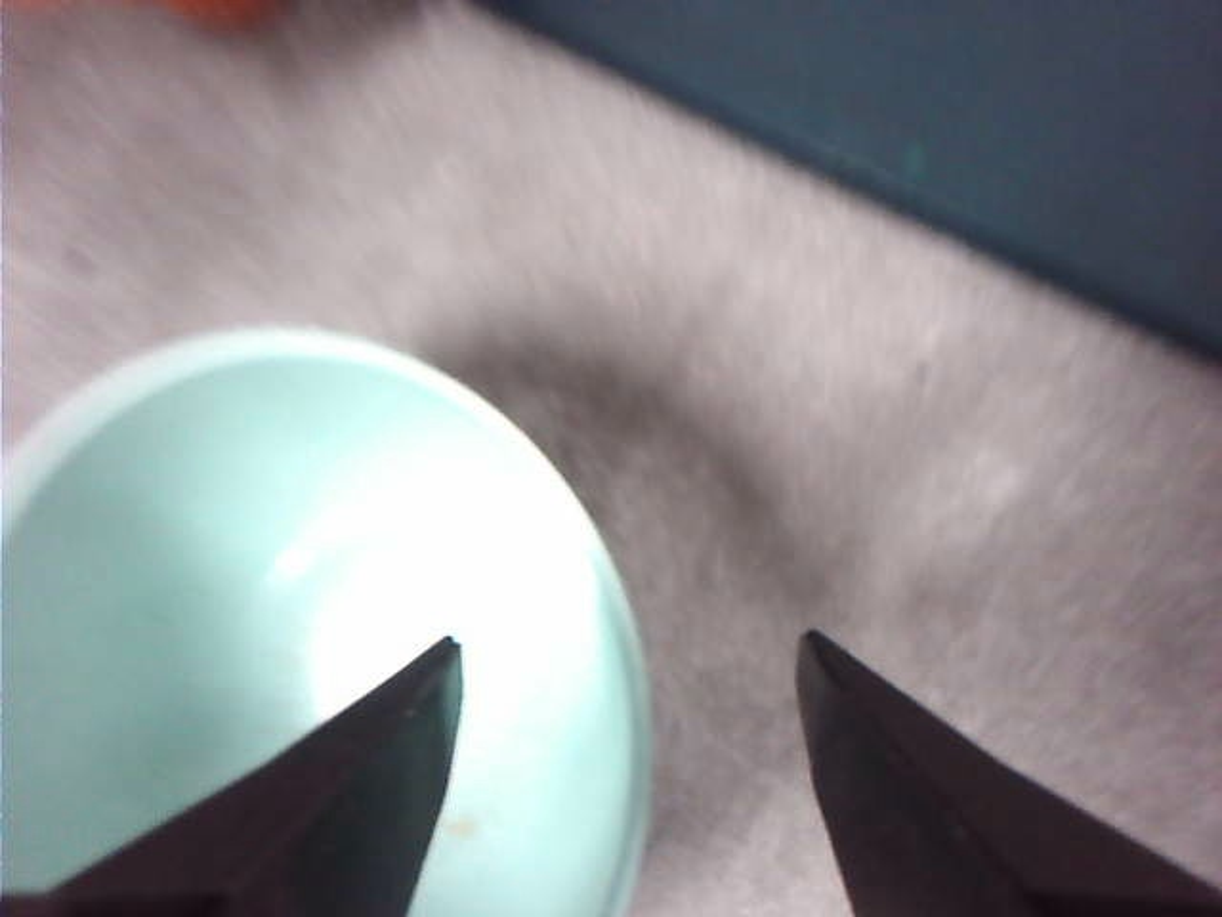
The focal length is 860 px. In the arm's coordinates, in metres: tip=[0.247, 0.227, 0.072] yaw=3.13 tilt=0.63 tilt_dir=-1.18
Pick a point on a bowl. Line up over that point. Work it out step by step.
Bowl: at (256, 516)
Spot straight below the gripper: (695, 654)
Gap right in the picture ≈ -0.085 m
Gap up in the picture ≈ 0.026 m
Picture right, in the arm's axes = (cos(yaw), sin(yaw)) = (cos(3.13), sin(3.13)) = (-1.000, 0.012)
Picture up, in the arm's axes = (-sin(yaw), cos(yaw)) = (-0.012, -1.000)
Move = gap right × picture right + gap up × picture up = -0.085 × (-1.000, 0.012) + 0.026 × (-0.012, -1.000) = (0.085, -0.027) m
Goal = tip + move = (0.247, 0.227) + (0.085, -0.027) = (0.332, 0.200) m
Length of the move = √(0.085² + (-0.027)²) = 0.089 m
Lined up before moving (within 0.02 m)? 0.089 ≥ 0.02, so no
